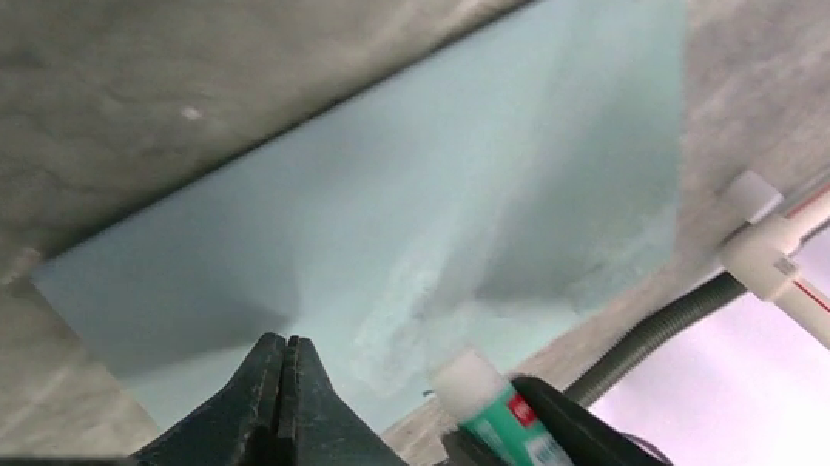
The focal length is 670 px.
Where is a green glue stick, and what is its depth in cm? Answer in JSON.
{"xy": [483, 403], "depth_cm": 18.0}
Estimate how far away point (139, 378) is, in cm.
14.0
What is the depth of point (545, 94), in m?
0.149
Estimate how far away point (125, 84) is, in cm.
8.5
